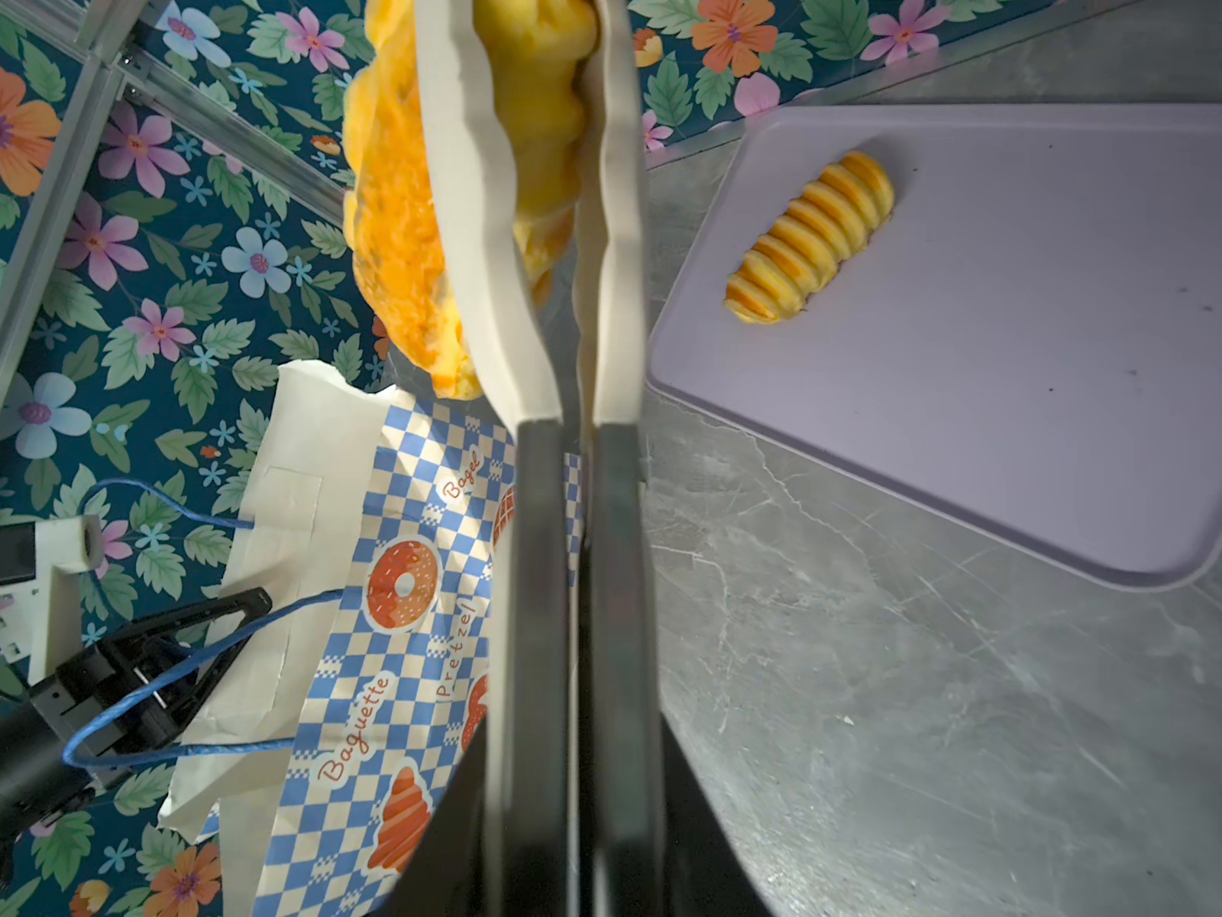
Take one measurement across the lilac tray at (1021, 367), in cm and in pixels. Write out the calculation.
Physical size ≈ 29.6 cm
Edge pixels: (958, 106), (958, 520)
Size in the image = 520 − 106 = 414 px
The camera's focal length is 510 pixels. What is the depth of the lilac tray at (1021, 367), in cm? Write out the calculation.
Depth = focal length × physical size / size in the image = 510 × 29.6 / 414 = 36.5 cm
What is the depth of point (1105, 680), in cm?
28.6
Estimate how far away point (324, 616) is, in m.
0.376
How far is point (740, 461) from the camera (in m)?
0.436
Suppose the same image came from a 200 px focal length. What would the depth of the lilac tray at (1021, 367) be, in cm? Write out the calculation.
Depth = focal length × physical size / size in the image = 200 × 29.6 / 414 = 14.3 cm
